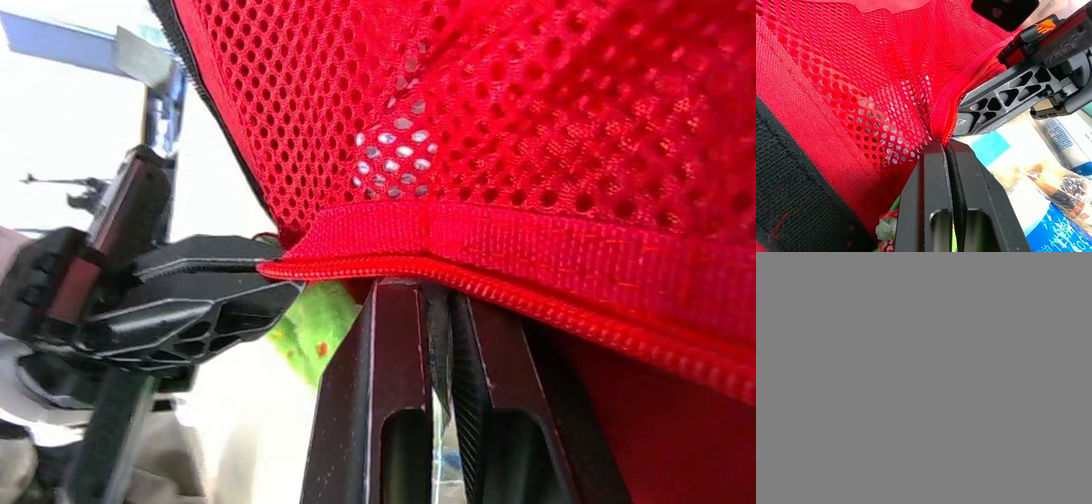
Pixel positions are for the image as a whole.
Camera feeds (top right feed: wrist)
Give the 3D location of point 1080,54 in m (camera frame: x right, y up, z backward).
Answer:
(0.088, 0.041, -0.113)

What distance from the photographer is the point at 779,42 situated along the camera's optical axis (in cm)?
10.2

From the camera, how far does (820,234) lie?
88 millimetres

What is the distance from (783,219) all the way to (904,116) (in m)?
0.07

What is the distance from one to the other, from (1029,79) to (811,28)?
0.13m

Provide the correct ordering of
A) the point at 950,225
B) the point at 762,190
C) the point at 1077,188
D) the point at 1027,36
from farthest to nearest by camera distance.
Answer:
the point at 1077,188 > the point at 1027,36 > the point at 762,190 > the point at 950,225

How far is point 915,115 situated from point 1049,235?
0.349 feet

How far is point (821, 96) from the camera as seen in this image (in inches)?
3.90

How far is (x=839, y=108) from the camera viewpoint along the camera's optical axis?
0.10m

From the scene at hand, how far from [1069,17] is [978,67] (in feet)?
0.17

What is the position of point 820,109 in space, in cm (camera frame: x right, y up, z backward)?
(-4.9, 0.8, -9.7)

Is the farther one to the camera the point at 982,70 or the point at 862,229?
the point at 982,70

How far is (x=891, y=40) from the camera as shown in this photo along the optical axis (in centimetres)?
15.8

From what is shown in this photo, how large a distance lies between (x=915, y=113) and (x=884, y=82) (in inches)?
1.13

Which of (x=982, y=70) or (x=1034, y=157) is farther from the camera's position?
(x=1034, y=157)

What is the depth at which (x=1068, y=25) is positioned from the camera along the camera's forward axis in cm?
10.1

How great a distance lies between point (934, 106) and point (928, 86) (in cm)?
3.1

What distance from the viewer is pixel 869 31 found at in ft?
0.50

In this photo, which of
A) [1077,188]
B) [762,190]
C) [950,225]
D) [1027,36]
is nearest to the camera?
[950,225]

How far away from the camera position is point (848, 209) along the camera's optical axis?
0.10 meters

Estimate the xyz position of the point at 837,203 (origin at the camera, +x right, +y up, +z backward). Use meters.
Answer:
(-0.040, -0.035, -0.093)

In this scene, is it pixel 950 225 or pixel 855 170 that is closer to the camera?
pixel 950 225

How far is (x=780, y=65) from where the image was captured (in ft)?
0.32
